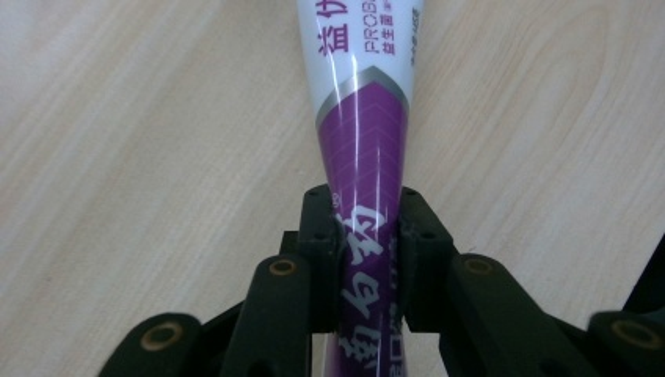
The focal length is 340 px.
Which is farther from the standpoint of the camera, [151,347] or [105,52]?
[105,52]

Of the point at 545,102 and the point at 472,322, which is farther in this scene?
the point at 545,102

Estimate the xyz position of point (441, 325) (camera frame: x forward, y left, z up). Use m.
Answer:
(0.077, -0.025, -0.031)

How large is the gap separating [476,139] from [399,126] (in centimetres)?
5.9

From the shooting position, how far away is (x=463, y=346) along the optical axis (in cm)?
6.4

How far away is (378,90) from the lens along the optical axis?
0.09m

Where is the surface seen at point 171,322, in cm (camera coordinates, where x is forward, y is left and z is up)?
(5.9, 2.8, -2.3)

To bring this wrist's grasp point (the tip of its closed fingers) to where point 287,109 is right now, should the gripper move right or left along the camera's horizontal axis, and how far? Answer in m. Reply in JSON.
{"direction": "left", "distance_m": 0.027}

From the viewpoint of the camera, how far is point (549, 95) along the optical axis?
134 mm

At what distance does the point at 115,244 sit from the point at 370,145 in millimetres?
107

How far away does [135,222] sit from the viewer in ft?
0.42

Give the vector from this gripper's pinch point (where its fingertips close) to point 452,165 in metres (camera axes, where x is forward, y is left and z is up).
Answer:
(0.018, -0.037, 0.016)

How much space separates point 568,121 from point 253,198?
0.416 ft

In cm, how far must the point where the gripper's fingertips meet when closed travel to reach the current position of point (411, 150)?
3.6

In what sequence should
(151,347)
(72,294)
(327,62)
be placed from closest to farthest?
1. (151,347)
2. (327,62)
3. (72,294)

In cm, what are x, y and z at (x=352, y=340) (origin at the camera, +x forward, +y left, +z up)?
(8.2, -0.5, -3.7)

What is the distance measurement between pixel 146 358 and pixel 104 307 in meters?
0.10

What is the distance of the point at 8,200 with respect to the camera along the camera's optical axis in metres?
0.13

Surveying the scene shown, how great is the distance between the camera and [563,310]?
0.421ft

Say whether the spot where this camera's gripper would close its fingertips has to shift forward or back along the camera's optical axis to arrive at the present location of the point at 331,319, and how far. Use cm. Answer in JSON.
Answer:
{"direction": "back", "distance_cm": 3.4}

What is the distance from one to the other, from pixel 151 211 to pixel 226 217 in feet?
0.10

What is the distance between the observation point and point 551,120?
13.3cm

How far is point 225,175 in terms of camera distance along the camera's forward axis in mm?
131

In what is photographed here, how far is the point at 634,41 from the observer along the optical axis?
13.5cm

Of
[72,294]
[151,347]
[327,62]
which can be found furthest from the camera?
[72,294]

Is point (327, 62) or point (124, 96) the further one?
point (124, 96)
